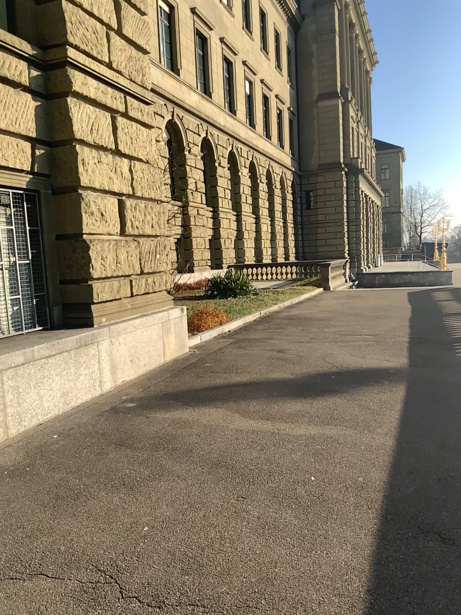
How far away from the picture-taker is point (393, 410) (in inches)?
184

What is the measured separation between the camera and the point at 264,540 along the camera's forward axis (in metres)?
2.70

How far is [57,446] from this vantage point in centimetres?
397

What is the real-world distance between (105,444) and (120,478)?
0.63 metres

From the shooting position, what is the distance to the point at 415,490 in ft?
10.6

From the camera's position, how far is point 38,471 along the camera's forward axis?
3.56 metres

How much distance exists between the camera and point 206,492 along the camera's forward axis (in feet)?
10.6

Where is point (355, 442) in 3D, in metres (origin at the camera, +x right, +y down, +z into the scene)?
(0.98, 1.10, 3.99)

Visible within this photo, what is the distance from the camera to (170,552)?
8.54 feet

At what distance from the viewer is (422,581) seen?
93.4 inches

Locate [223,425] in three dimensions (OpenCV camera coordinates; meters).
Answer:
(-0.05, 1.07, 4.37)

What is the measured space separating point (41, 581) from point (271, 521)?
1.23 metres

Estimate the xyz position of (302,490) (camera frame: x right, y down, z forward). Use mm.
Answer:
(465, 1203, 3246)

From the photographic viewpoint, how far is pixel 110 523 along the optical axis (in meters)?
2.88

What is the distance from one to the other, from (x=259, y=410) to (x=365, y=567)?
7.47 feet
